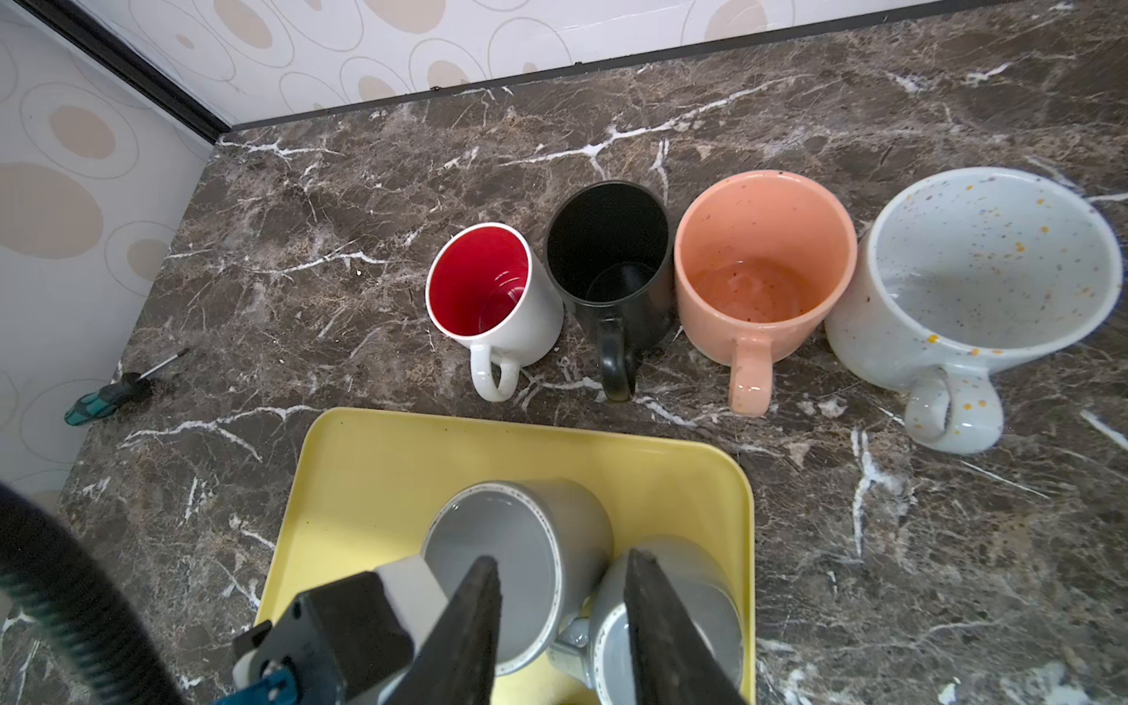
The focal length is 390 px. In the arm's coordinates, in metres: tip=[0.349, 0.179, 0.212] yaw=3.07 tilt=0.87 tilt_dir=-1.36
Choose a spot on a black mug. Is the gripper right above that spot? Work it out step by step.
Black mug: pixel (608, 248)
Spot straight below the gripper: (648, 528)
Error right in the image ≈ -0.011 m
Error up in the image ≈ 0.189 m
Image right, in the arm's axes = (cos(yaw), sin(yaw)) = (cos(3.07), sin(3.07)) = (-0.997, 0.072)
Image up, in the arm's axes = (-sin(yaw), cos(yaw)) = (-0.072, -0.997)
Move = error right * image right + error up * image up = -0.011 * (-0.997, 0.072) + 0.189 * (-0.072, -0.997) = (-0.003, -0.189) m
New position = tip + move = (0.349, 0.179) + (-0.003, -0.189) = (0.346, -0.010) m
Distance to move = sqrt((-0.003)^2 + (-0.189)^2) = 0.189 m
Lined up (within 0.02 m)? 0.189 >= 0.02, so no
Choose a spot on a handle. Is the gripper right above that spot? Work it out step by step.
Handle: pixel (953, 412)
Spot straight below the gripper: (648, 528)
Error right in the image ≈ 0.146 m
Error up in the image ≈ 0.050 m
Image right, in the arm's axes = (cos(yaw), sin(yaw)) = (cos(3.07), sin(3.07)) = (-0.997, 0.072)
Image up, in the arm's axes = (-sin(yaw), cos(yaw)) = (-0.072, -0.997)
Move = error right * image right + error up * image up = 0.146 * (-0.997, 0.072) + 0.050 * (-0.072, -0.997) = (-0.149, -0.039) m
New position = tip + move = (0.349, 0.179) + (-0.149, -0.039) = (0.200, 0.140) m
Distance to move = sqrt((-0.149)^2 + (-0.039)^2) = 0.154 m
Lined up (within 0.02 m)? 0.154 >= 0.02, so no
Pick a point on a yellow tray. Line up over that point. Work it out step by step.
Yellow tray: pixel (385, 466)
Spot straight below the gripper: (648, 528)
Error right in the image ≈ -0.224 m
Error up in the image ≈ 0.045 m
Image right, in the arm's axes = (cos(yaw), sin(yaw)) = (cos(3.07), sin(3.07)) = (-0.997, 0.072)
Image up, in the arm's axes = (-sin(yaw), cos(yaw)) = (-0.072, -0.997)
Move = error right * image right + error up * image up = -0.224 * (-0.997, 0.072) + 0.045 * (-0.072, -0.997) = (0.220, -0.061) m
New position = tip + move = (0.349, 0.179) + (0.220, -0.061) = (0.569, 0.118) m
Distance to move = sqrt(0.220^2 + (-0.061)^2) = 0.228 m
Lined up to begin with (within 0.02 m)? 0.228 >= 0.02, so no
